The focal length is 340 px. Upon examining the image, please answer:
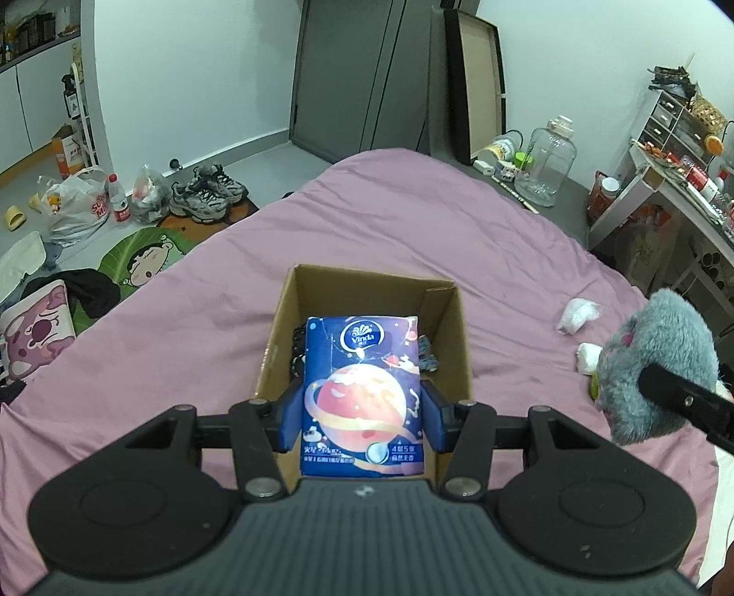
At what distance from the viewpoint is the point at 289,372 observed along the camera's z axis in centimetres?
31.2

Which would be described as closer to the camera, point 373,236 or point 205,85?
point 373,236

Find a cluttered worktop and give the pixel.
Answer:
[679,193]

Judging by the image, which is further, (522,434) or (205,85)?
(205,85)

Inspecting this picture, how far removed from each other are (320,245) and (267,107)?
1299 millimetres

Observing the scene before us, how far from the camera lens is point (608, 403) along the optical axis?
0.506 ft

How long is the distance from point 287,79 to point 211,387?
5.080 ft

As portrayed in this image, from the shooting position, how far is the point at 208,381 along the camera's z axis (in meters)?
0.311

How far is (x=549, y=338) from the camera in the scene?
1.348ft

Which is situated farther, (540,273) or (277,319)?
(540,273)

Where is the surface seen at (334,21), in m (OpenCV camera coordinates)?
(-0.121, -1.188, 1.057)

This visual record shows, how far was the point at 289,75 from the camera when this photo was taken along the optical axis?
131.5 cm

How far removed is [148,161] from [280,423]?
1377 mm

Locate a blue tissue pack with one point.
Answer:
(363,385)

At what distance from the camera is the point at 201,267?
0.396 metres

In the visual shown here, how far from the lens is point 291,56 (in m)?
1.241

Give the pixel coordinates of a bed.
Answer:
(413,216)

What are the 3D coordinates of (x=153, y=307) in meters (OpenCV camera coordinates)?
(-0.247, 0.002, 0.349)

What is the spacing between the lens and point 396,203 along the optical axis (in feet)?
1.770

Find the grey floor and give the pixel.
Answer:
(257, 161)

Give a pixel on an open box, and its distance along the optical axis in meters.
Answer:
[454,321], 0.293 meters
